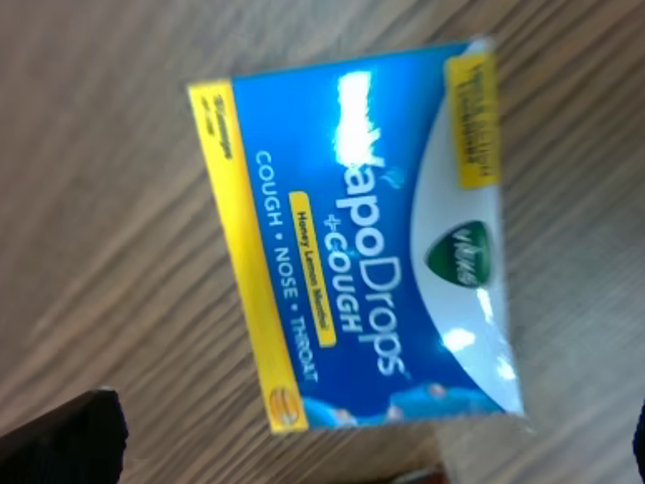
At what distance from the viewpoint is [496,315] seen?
0.151 m

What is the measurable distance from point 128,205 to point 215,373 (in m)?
0.070

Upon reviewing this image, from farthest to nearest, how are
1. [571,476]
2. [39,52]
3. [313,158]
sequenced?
[571,476]
[39,52]
[313,158]

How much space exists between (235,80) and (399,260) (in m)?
0.066

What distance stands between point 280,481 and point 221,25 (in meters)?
0.173

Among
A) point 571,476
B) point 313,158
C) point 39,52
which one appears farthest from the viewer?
point 571,476

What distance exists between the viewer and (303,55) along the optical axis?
0.166 m

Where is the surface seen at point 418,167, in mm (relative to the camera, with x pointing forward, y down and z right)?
(140, -20, 25)

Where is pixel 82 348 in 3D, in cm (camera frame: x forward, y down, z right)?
(21.6, 4.1, -9.1)

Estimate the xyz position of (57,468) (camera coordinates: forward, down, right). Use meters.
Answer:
(0.083, 0.033, -0.038)

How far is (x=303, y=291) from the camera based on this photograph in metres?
0.158

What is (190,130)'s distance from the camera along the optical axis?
0.180 metres

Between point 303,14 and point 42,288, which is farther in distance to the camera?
point 42,288

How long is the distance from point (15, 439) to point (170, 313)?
0.127 meters

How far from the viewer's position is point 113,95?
180 mm

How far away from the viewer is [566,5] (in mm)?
148

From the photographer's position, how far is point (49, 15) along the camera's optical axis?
0.574 ft

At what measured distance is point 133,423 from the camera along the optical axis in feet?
0.737

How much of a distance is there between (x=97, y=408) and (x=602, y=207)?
0.496 ft

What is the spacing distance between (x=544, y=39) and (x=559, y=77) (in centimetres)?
1.2

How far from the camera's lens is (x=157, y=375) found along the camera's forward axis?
215 mm

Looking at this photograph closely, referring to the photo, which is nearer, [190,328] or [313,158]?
[313,158]

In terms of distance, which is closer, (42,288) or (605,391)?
(605,391)
